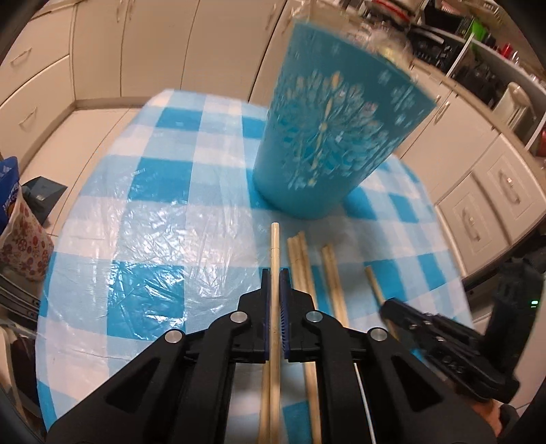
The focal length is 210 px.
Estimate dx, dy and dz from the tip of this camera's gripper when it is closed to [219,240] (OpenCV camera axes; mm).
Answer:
(-41, -20, 33)

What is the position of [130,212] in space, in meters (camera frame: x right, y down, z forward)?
(-0.117, -0.008, 0.146)

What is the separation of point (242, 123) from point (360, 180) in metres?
0.185

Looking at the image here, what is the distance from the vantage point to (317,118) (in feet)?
0.400

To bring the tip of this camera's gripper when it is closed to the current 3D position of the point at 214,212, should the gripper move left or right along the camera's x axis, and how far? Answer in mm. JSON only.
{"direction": "left", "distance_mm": 49}

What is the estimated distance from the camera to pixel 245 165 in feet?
0.735

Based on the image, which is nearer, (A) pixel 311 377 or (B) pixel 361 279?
(A) pixel 311 377

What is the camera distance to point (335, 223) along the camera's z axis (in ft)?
0.726

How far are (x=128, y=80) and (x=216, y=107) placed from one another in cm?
100.4

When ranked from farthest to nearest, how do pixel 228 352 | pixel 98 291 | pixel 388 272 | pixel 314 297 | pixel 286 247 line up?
1. pixel 388 272
2. pixel 286 247
3. pixel 314 297
4. pixel 98 291
5. pixel 228 352

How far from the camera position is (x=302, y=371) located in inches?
4.89

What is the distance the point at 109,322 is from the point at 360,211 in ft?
0.919

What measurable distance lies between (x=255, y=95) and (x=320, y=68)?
3.399 ft

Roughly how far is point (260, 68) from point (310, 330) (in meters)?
1.089

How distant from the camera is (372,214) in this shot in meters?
0.256

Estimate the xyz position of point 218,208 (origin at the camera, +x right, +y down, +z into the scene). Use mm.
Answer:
(-47, -12, 181)

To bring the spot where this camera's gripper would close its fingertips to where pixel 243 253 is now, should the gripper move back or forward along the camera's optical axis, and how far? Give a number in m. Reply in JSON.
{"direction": "forward", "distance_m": 0.035}

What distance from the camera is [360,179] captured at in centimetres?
16.6

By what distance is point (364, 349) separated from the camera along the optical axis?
2.58 inches

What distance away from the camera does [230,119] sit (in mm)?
267

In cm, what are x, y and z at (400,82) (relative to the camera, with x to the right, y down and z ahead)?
(7.2, -7.8, 8.1)

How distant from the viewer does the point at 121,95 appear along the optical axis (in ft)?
2.590

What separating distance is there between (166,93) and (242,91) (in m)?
0.820

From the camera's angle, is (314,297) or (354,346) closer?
(354,346)

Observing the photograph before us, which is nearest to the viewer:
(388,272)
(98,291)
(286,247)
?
(98,291)

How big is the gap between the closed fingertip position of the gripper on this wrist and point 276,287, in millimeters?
12

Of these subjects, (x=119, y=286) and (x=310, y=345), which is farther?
(x=119, y=286)
